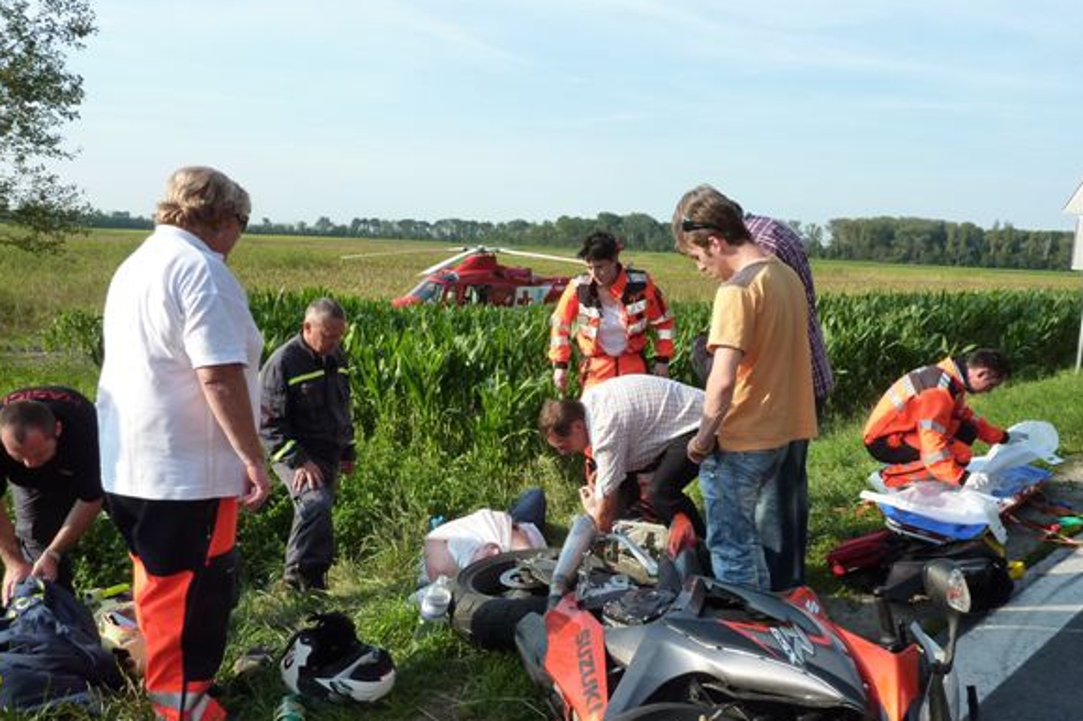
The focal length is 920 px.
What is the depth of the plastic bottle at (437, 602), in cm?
428.1
